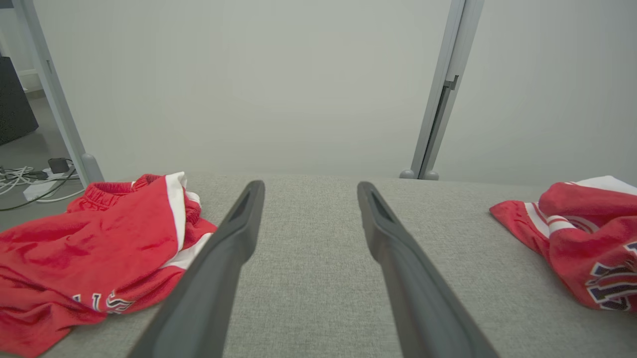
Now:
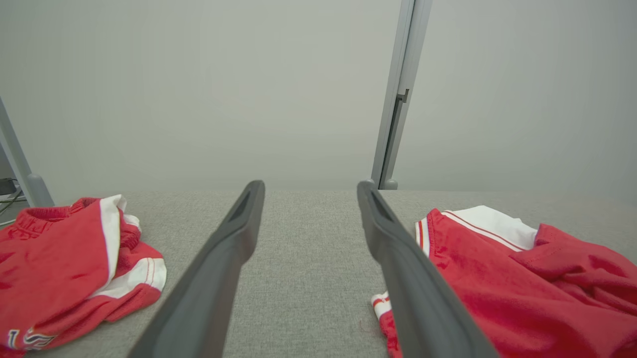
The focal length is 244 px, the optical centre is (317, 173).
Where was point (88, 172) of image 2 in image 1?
[137, 152]
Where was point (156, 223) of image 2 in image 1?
[212, 201]
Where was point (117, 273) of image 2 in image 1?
[184, 246]
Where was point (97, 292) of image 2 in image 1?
[168, 263]
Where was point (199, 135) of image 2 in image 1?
[241, 119]
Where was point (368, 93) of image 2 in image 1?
[413, 78]
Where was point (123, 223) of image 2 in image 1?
[186, 198]
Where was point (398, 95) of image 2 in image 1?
[446, 82]
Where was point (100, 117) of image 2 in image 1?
[149, 100]
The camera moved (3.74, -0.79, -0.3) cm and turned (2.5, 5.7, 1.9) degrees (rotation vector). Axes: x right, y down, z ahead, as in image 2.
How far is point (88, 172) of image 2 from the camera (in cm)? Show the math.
Match in image 1: (137, 152)
Lens distortion: too large to triangulate
Depth by eye ≈ 65.2 cm
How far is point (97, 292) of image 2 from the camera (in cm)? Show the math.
Match in image 1: (168, 263)
Lens distortion: too large to triangulate
Depth by eye ≈ 19.9 cm
